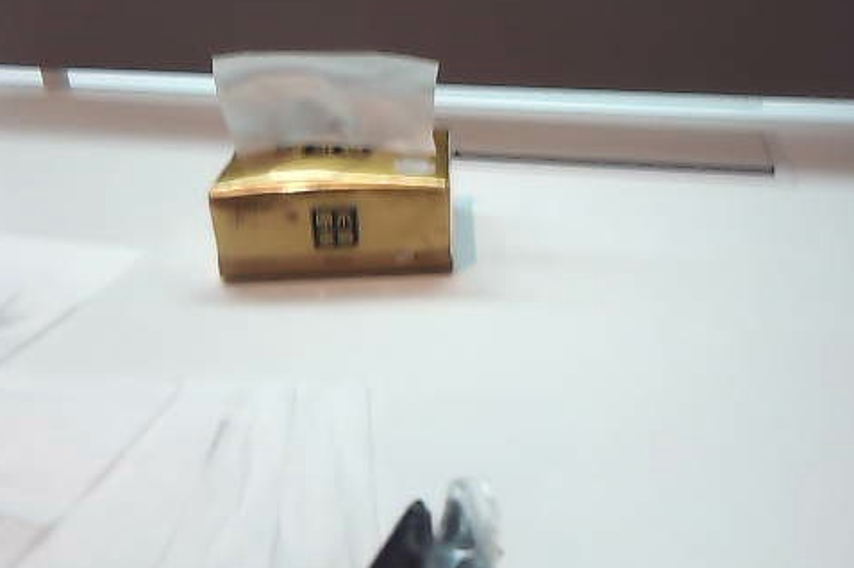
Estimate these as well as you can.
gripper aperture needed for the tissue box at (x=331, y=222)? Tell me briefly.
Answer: Something like 2.9 inches.
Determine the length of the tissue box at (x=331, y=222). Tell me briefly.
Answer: It's 5.2 inches long.
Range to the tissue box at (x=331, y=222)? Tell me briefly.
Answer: It's 18.2 inches away.
